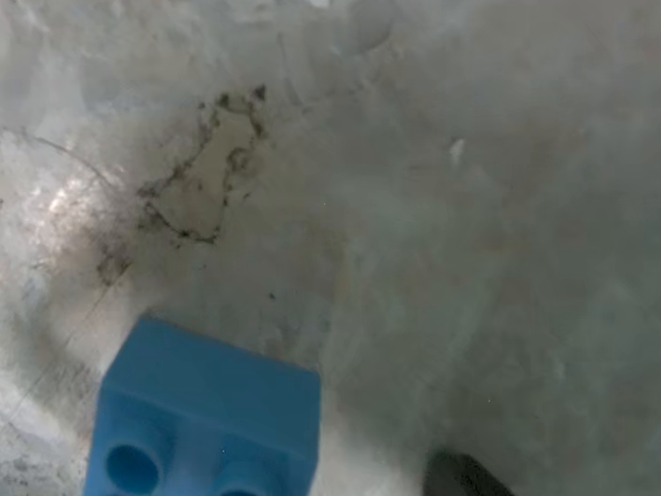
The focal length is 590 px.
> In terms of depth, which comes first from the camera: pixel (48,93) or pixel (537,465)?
pixel (48,93)
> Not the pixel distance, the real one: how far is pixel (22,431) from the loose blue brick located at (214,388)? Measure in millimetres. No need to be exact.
47 mm
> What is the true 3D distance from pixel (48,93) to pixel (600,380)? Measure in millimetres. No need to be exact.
91 mm
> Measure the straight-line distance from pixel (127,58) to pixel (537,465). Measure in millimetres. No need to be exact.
86 mm
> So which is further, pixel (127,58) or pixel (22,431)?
pixel (22,431)
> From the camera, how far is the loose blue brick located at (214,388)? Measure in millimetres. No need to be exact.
93 mm
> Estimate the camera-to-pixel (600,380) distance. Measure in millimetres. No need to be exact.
106 mm
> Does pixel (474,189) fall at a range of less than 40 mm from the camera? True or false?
false
